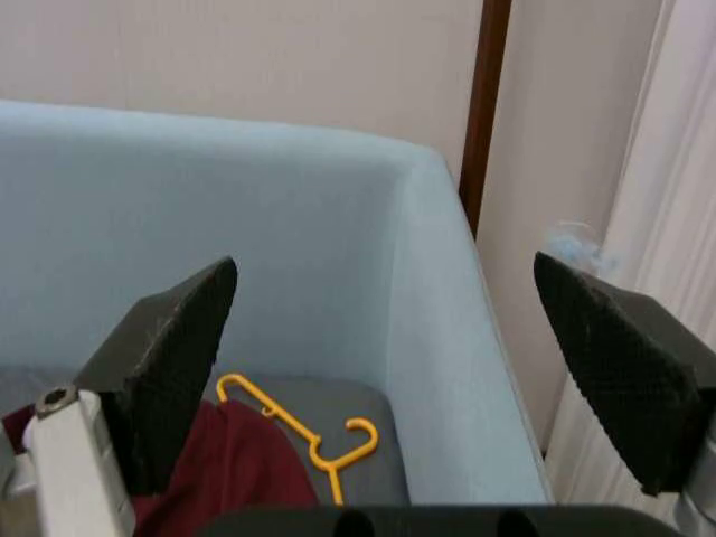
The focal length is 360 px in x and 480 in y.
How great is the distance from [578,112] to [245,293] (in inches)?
30.41

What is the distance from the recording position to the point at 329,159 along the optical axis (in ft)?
2.269

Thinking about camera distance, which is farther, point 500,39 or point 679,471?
point 500,39

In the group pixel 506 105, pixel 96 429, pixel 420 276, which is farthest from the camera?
pixel 506 105

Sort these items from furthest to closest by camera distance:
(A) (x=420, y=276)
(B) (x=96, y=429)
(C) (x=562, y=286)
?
(A) (x=420, y=276) > (C) (x=562, y=286) > (B) (x=96, y=429)

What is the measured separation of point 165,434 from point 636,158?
0.911 m

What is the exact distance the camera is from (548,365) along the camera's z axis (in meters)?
0.983

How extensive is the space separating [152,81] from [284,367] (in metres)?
0.539

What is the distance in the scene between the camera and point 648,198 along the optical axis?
0.717 meters

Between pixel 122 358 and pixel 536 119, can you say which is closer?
pixel 122 358

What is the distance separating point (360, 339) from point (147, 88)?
610mm

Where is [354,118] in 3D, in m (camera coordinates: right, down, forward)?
(0.000, -0.250, 0.796)

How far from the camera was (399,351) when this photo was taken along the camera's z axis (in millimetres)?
620

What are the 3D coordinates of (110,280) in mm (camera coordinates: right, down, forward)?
(-485, 15, 715)

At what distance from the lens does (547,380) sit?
998 mm

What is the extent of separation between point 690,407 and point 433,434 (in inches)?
15.26

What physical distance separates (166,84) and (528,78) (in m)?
0.774

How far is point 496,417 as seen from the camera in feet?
1.141

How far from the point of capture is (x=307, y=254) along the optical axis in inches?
28.37

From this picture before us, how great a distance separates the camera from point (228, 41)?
0.751m

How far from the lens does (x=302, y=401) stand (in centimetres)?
66.3

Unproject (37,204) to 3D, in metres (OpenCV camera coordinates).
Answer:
(-0.602, -0.094, 0.682)

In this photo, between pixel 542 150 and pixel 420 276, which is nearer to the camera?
pixel 420 276
